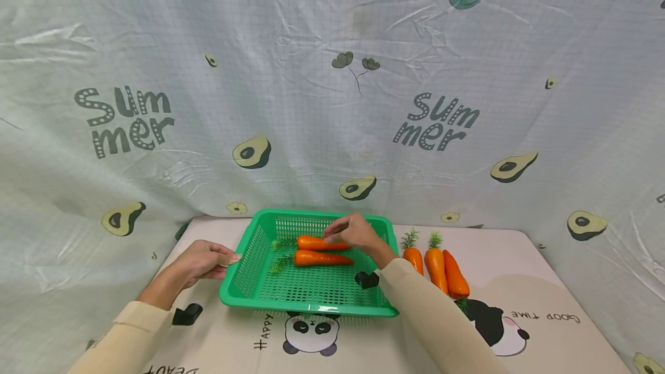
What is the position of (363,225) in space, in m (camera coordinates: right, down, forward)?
(0.058, 0.086, 0.512)

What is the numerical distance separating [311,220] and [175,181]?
1.085ft

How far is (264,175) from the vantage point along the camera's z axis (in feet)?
2.004

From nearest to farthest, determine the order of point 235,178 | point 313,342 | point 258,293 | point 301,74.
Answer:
point 301,74
point 313,342
point 258,293
point 235,178

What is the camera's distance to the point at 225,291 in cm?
45.7

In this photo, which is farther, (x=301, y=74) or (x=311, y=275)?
(x=311, y=275)

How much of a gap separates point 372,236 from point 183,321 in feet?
1.170

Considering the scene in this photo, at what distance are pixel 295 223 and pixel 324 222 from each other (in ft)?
0.243

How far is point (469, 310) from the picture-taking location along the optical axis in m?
0.544

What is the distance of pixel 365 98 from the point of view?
48.7 cm

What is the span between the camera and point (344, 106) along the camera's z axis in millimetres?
492

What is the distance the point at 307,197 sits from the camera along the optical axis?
654 millimetres

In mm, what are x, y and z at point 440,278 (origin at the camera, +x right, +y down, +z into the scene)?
(248, 238, 586)

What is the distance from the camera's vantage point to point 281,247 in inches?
25.20

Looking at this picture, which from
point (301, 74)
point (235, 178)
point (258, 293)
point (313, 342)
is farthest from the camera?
point (235, 178)

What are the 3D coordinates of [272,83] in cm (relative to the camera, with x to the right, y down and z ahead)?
(-11.2, -20.8, 44.5)

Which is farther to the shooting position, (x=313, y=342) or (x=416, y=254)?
(x=416, y=254)

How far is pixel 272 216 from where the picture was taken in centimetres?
63.8

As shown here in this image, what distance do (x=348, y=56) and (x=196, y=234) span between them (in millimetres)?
603

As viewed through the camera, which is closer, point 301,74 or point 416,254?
point 301,74

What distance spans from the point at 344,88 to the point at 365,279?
15.88 inches

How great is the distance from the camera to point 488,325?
523 millimetres

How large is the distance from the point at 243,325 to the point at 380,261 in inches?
12.46
